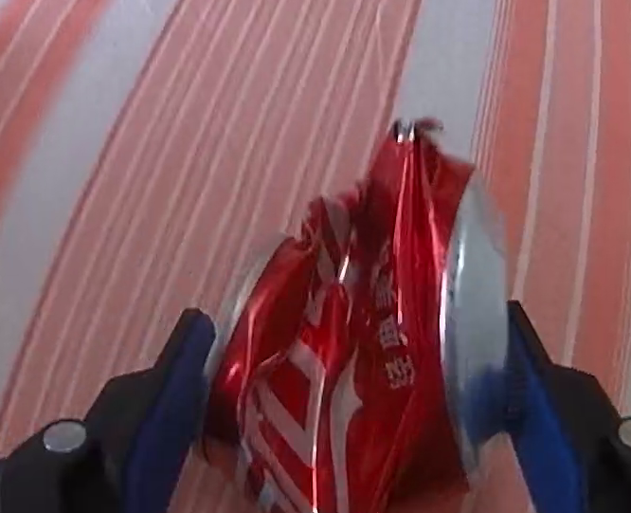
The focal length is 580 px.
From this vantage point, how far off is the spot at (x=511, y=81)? 0.172 m.
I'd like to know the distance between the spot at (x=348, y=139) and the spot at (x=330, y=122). 0.008 m.
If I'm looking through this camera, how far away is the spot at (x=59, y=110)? 0.183 m.
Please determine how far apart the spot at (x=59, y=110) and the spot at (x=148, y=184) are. 0.048 m.
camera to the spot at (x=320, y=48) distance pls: 0.181 m.
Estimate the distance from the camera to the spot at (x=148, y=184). 0.171 m.
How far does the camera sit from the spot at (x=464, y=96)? 0.172 m.
